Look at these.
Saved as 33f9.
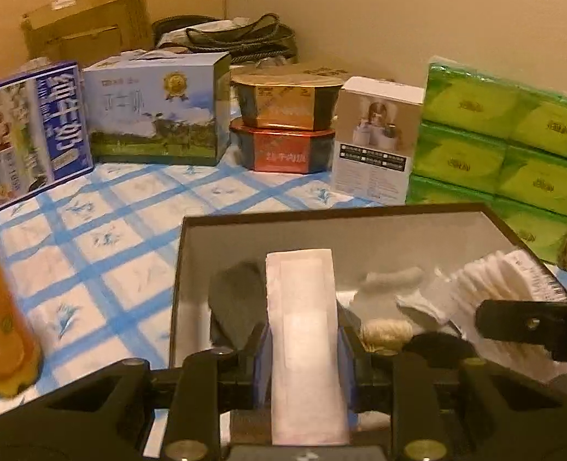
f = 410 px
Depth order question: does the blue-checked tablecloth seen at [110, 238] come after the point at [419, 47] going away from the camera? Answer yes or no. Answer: no
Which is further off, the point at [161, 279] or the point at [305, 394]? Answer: the point at [161, 279]
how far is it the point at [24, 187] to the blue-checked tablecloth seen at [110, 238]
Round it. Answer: 0.26 m
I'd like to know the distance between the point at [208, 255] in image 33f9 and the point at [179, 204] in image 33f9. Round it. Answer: 0.26 m
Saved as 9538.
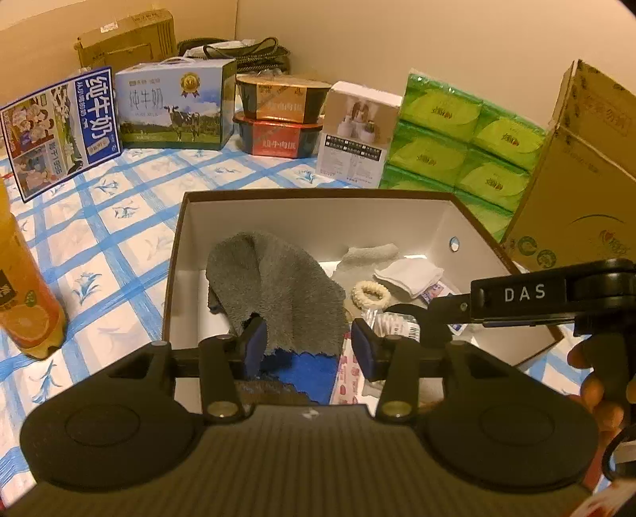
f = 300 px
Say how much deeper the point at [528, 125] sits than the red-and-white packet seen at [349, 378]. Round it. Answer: 0.10 m
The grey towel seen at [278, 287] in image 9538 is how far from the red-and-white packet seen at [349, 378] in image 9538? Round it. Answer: 0.11 m
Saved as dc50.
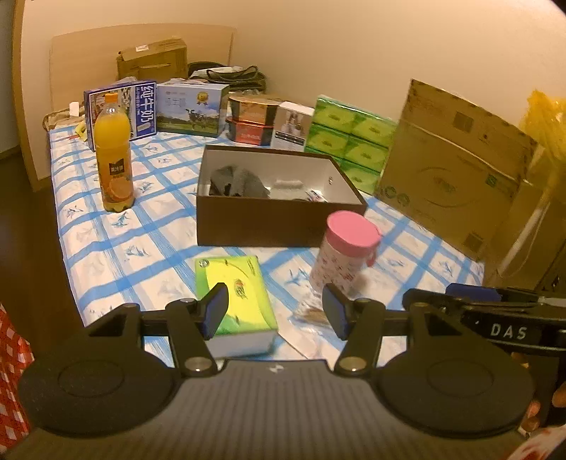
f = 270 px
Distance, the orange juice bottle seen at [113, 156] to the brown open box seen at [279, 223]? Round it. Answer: 0.39 m
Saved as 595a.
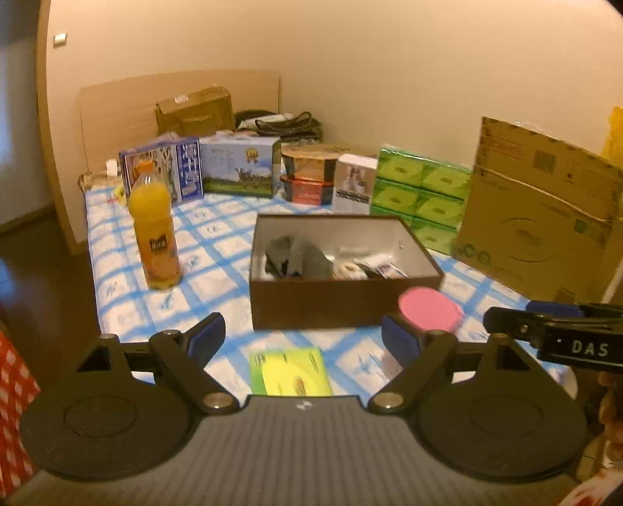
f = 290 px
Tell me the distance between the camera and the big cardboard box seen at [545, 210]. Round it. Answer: 0.49 m
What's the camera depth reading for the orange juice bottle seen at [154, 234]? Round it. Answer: 0.52 m
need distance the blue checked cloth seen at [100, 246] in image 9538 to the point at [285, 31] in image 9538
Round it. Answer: 1.33 m
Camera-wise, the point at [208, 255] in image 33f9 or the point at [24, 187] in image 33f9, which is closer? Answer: the point at [208, 255] in image 33f9
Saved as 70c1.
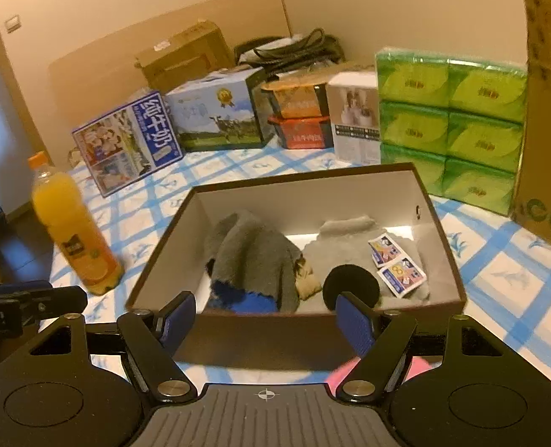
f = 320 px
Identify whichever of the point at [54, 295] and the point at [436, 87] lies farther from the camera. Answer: the point at [436, 87]
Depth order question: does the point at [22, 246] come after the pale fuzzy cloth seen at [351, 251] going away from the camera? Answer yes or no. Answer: yes
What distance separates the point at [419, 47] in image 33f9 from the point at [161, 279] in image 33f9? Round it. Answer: 1.04 m
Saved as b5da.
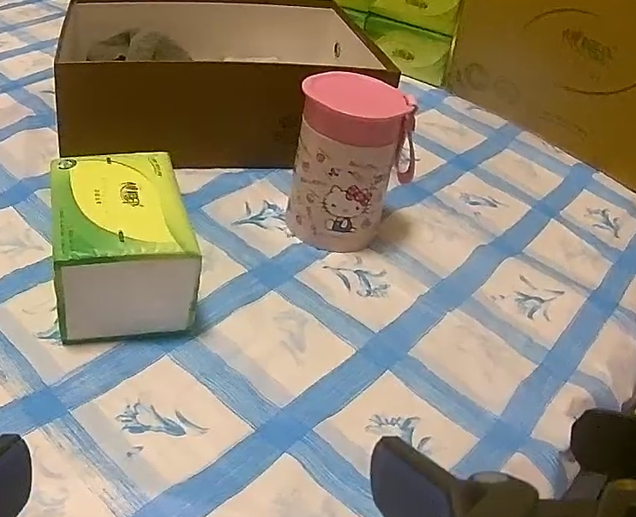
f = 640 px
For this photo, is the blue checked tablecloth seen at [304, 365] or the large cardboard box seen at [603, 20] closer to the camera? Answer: the blue checked tablecloth
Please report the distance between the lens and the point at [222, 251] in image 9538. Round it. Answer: 0.32 m
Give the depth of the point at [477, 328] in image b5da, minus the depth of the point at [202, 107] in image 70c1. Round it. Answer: -0.30 m
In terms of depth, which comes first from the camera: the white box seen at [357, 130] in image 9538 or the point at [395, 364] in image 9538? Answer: the point at [395, 364] in image 9538
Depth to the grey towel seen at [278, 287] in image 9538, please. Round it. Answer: 0.26 m
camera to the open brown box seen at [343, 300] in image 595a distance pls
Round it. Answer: 0.47 m
